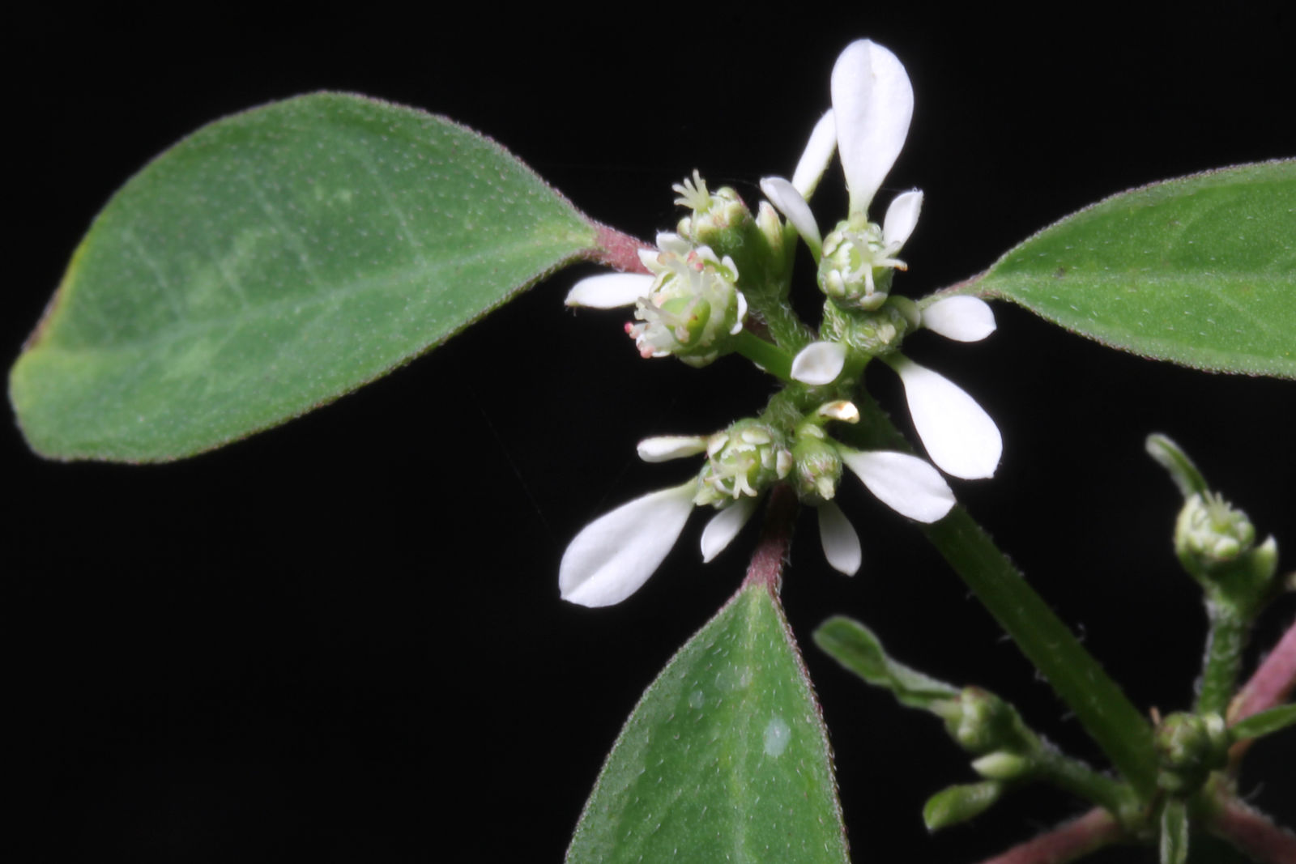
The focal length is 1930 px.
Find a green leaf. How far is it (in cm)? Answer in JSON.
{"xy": [280, 274], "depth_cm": 4.3}
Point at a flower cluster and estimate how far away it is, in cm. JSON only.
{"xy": [827, 367], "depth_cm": 3.6}
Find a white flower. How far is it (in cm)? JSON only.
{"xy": [865, 171], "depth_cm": 3.9}
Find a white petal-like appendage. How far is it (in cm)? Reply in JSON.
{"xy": [870, 117], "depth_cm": 3.9}
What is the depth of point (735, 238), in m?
0.038
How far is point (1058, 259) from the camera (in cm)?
3.8
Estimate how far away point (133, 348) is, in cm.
4.4
